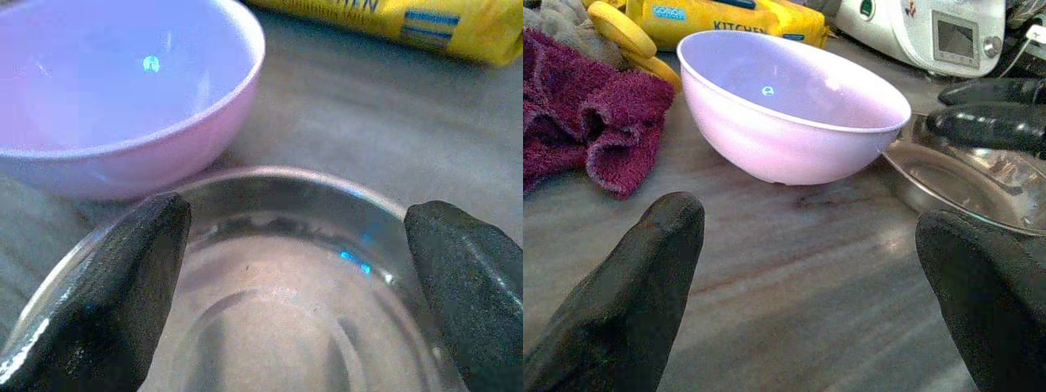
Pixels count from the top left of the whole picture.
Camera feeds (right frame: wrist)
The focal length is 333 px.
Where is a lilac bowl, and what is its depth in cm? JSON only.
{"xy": [784, 122], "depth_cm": 14.5}
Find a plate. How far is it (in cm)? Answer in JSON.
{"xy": [957, 177], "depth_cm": 27.5}
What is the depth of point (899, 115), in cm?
19.9
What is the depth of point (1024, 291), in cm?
6.0
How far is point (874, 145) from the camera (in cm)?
16.1
